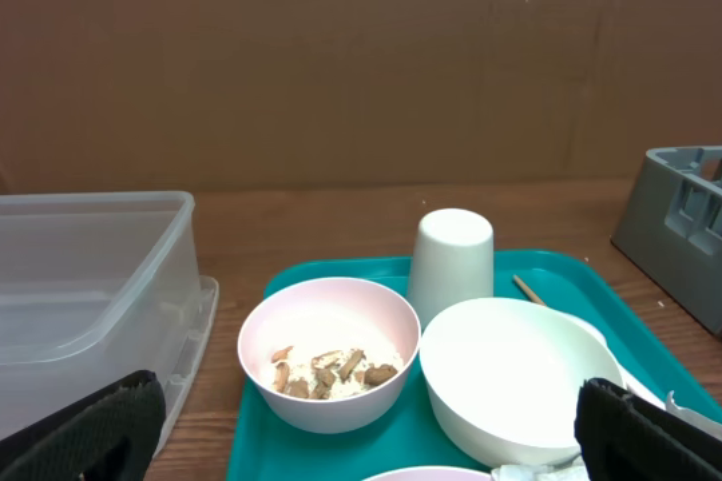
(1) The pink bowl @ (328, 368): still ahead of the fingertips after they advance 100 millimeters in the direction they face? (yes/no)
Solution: yes
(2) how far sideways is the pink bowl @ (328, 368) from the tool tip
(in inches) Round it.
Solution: 1 inch left
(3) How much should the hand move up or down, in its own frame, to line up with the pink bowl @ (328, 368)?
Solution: 129 millimeters down
